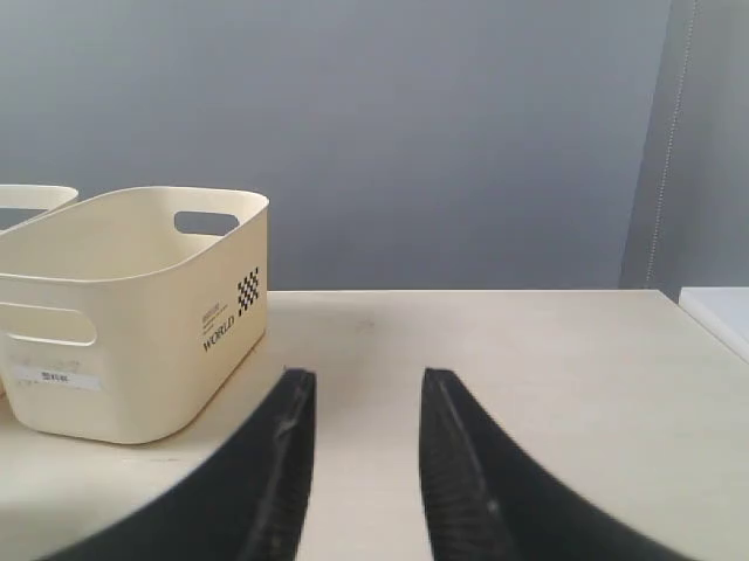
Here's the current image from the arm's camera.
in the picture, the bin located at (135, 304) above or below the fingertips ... above
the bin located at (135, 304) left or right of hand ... left
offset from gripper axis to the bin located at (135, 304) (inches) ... left 6.2; down 3.8
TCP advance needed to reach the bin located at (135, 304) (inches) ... 10.2
